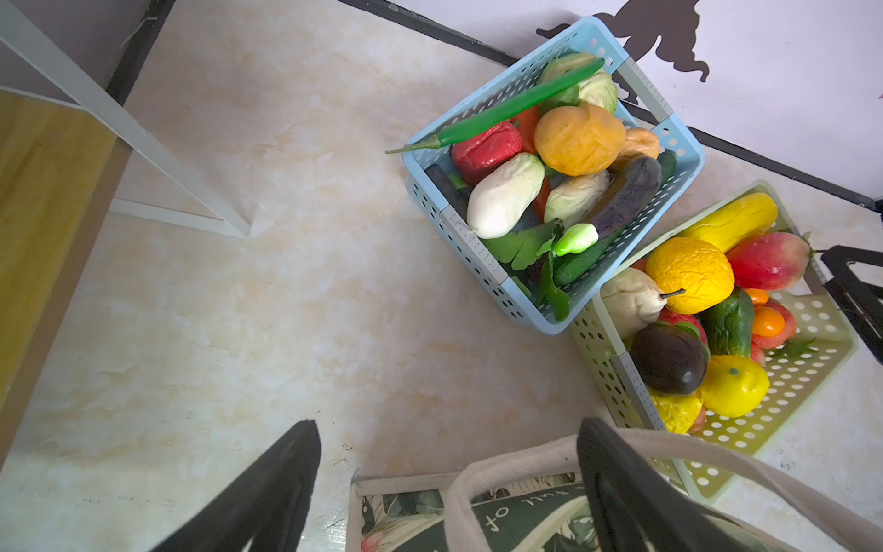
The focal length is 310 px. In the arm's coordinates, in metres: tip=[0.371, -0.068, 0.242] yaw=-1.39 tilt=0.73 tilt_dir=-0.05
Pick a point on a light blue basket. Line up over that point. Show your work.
Light blue basket: at (587, 35)
Where the gripper would land: (397, 374)
Offset right in the picture ≈ 0.205 m
Offset up in the picture ≈ 0.355 m
Picture right, in the arm's axes = (cos(yaw), sin(yaw)) = (cos(-1.39), sin(-1.39)) = (0.180, -0.984)
Picture up, in the arm's axes = (-sin(yaw), cos(yaw)) = (0.984, 0.180)
Move = offset right × picture right + offset up × picture up = 0.205 × (0.180, -0.984) + 0.355 × (0.984, 0.180) = (0.386, -0.138) m
Target = tip + move = (0.371, -0.068) + (0.386, -0.138) = (0.757, -0.206) m
Distance to move = √(0.386² + (-0.138)²) = 0.410 m
Lined up before the move (within 0.02 m)? 0.410 ≥ 0.02, so no
